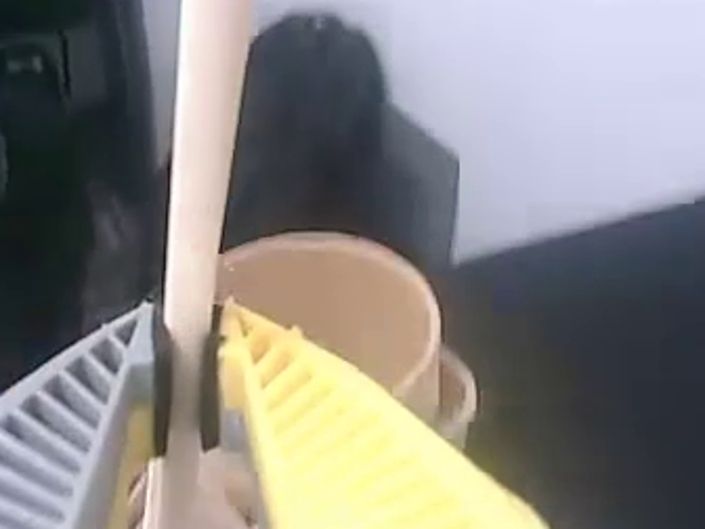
Question: If I'm looking through this camera, how far away is the chopstick seen at (221, 26)?
A) 4 inches
B) 6 inches
C) 3 inches
D) 9 inches
Answer: A

Question: Which is closer: the surface at (550, 425), the surface at (376, 43)?
A) the surface at (376, 43)
B) the surface at (550, 425)
Answer: B

Question: camera to the surface at (349, 103) distance pls
A) 54 inches
B) 36 inches
Answer: A

Question: From this vantage point, how far off is the surface at (305, 292)?
A) 12 inches
B) 3 inches
C) 26 inches
D) 6 inches
Answer: A

Question: Tell me how far it is between the surface at (349, 103) and the chopstick seen at (221, 26).
A) 23 inches
B) 51 inches
Answer: B

Question: In terms of distance from the camera, does the surface at (554, 183) exceed the surface at (271, 133)?
A) No
B) Yes
Answer: A

Question: Guess how far the surface at (513, 181) is from the lens.
A) 46 inches
B) 14 inches
C) 25 inches
D) 85 inches
Answer: A

